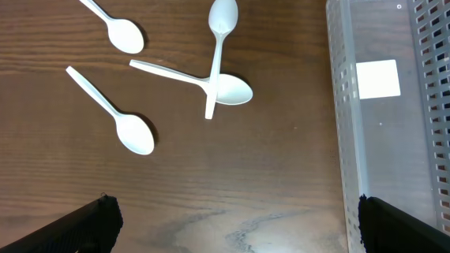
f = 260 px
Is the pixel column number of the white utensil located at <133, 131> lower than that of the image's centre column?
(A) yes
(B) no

A

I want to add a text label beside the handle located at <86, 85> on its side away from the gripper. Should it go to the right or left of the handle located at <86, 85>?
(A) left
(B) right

A

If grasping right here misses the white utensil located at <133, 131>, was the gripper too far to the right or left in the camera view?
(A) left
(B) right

B

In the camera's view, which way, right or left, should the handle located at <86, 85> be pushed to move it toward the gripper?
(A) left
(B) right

B

